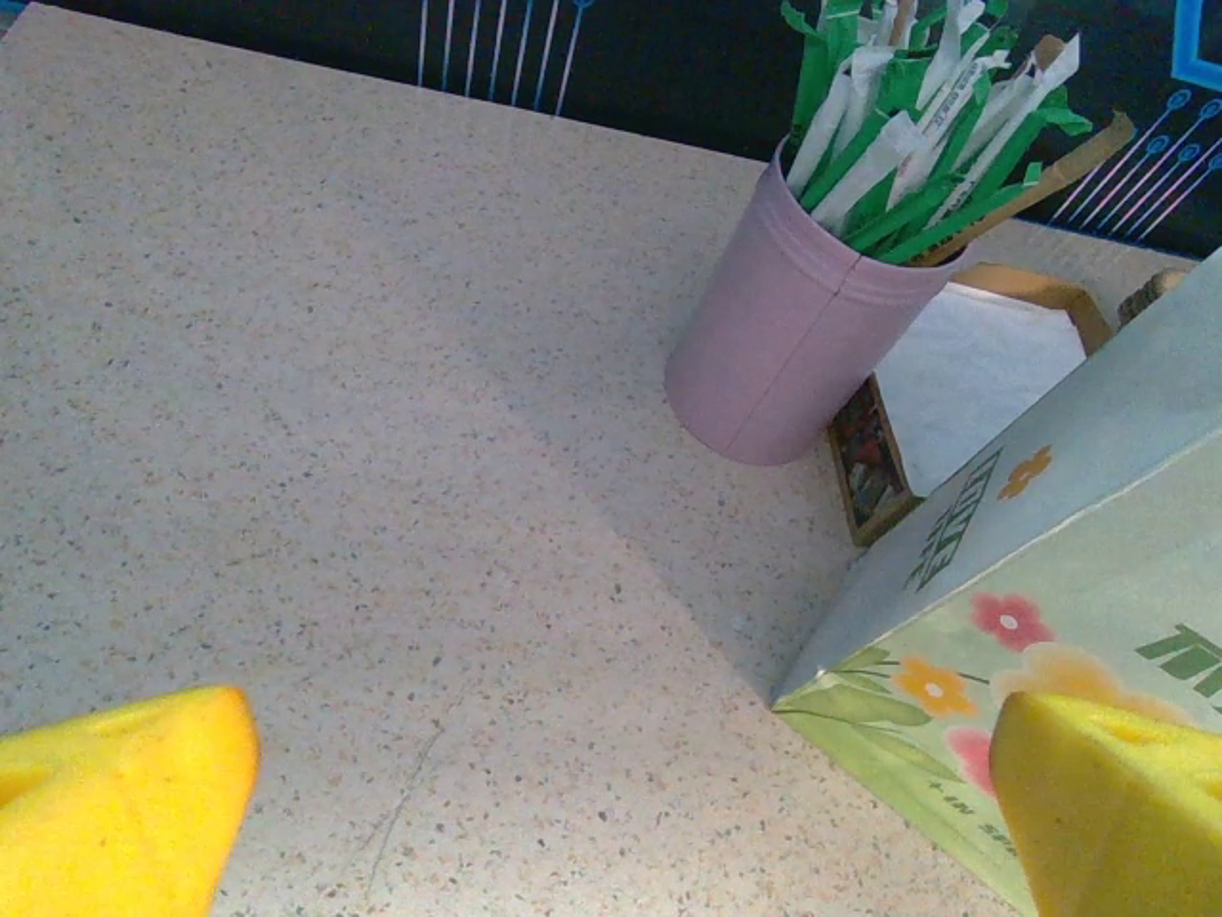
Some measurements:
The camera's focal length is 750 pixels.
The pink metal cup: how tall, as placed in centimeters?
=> 15.0cm
